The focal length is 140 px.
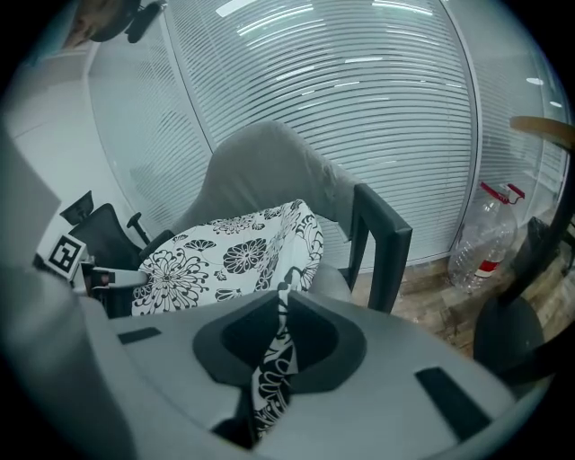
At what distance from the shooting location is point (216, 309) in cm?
6.6

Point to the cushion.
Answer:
(225,255)

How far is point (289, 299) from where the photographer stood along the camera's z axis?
0.10 metres

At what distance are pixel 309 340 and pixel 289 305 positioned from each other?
0.098 ft

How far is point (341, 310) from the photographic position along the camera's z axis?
0.233 ft

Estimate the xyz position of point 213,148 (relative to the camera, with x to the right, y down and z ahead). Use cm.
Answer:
(-30.6, -32.7, 46.8)

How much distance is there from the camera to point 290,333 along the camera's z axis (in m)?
0.10

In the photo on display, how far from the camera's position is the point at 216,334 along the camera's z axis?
4.6 cm

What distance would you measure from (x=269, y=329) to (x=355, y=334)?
6.7 centimetres

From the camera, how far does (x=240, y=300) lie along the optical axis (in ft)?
0.27

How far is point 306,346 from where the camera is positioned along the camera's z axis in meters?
0.08

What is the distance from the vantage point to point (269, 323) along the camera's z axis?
8.7 cm

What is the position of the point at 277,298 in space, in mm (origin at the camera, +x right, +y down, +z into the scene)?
(-8, 54, 98)
